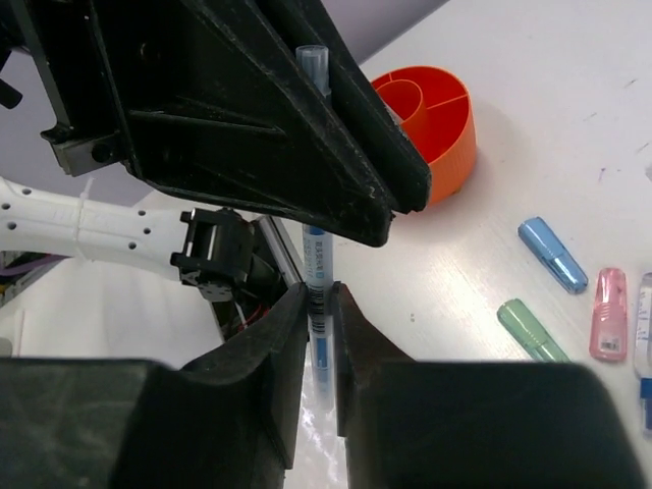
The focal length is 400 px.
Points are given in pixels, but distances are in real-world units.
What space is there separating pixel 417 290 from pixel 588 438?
16.57 inches

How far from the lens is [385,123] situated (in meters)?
0.106

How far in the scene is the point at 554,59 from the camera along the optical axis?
49.3cm

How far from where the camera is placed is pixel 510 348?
38.1 cm

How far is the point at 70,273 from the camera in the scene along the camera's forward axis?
0.711 meters

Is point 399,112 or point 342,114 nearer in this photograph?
point 342,114

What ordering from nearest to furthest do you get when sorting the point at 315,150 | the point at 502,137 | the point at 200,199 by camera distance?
1. the point at 315,150
2. the point at 200,199
3. the point at 502,137

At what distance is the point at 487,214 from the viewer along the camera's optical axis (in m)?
0.446

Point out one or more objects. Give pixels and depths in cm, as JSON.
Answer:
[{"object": "pen", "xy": [316, 255], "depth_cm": 13.7}]

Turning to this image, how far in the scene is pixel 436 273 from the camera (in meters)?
0.442

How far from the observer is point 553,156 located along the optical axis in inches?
17.42

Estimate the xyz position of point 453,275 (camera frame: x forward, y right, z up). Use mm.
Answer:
(433, 129, -37)

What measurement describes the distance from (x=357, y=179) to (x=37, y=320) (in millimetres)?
813

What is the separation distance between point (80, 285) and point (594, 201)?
76.9 centimetres

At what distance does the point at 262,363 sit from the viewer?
7.6 centimetres

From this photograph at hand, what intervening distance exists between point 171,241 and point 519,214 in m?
0.364

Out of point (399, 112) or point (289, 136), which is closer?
point (289, 136)

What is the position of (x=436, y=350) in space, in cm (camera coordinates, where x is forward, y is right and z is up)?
(40.8, 10.4, -11.2)
